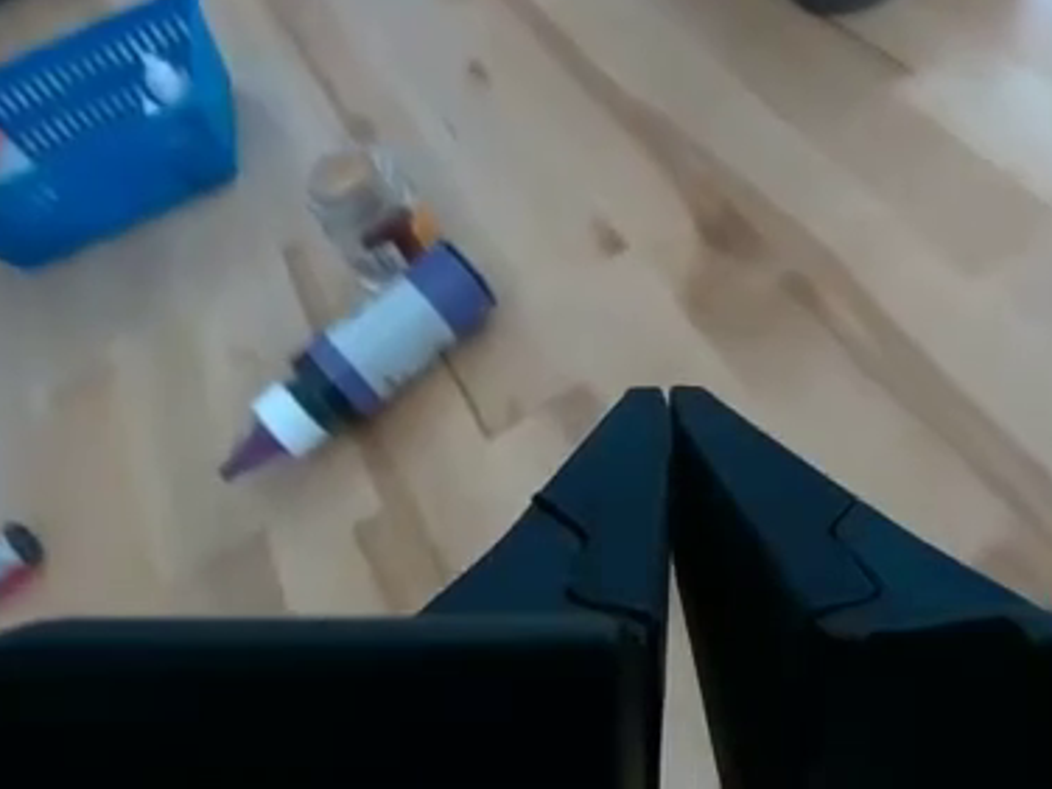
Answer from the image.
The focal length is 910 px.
Q1. On the screen, to get to the purple-capped bottle, which vertical direction does the small jar need to take?
A1. down

Q2. Is the purple-capped bottle too wide for the fingers, given they open to 50 mm?
A2. No.

Q3. For the purple-capped bottle to end up horizontally centred in the image, which way sideways does it need to move?
A3. right

